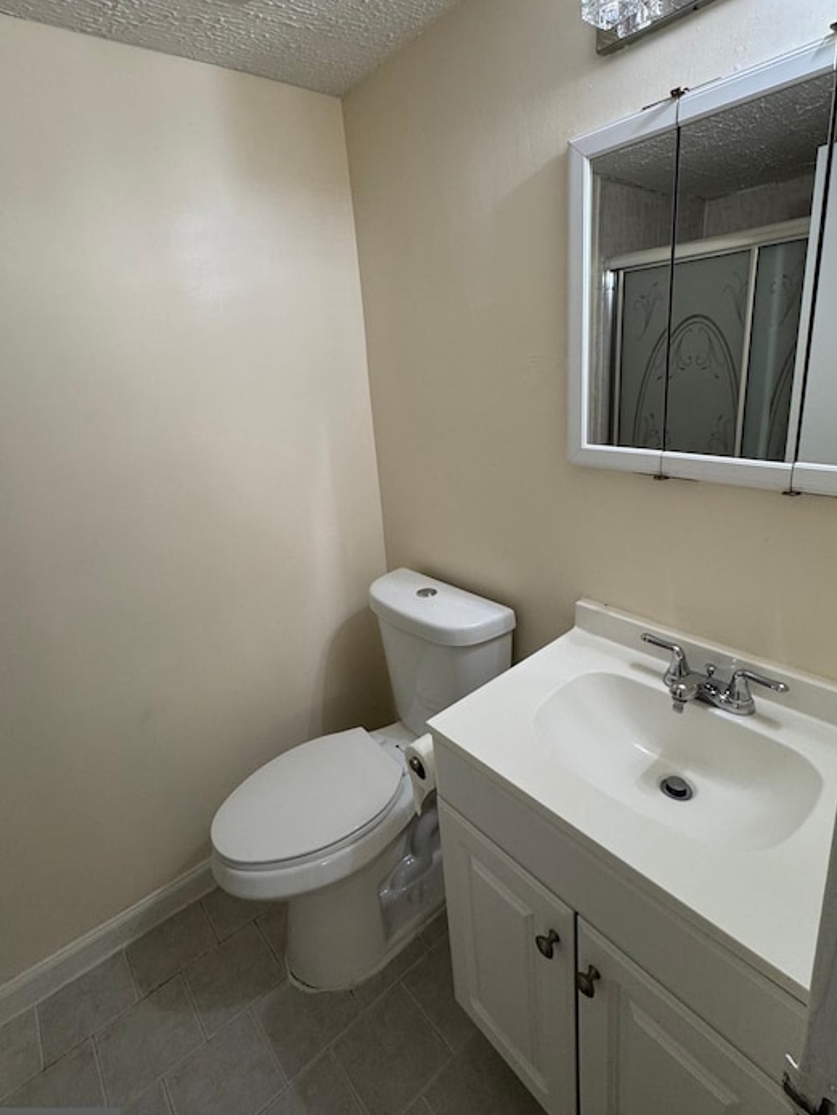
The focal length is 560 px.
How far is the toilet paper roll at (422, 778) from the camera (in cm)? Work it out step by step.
Edge pixels: (410, 742), (423, 807)
Real size ≈ 13.1 cm
Size in the image = √((423 - 410)² + (807 - 742)²) = 66 px
Distance from the camera = focal length × real size / size in the image = 560 × 13.1 / 66 = 111.2 cm
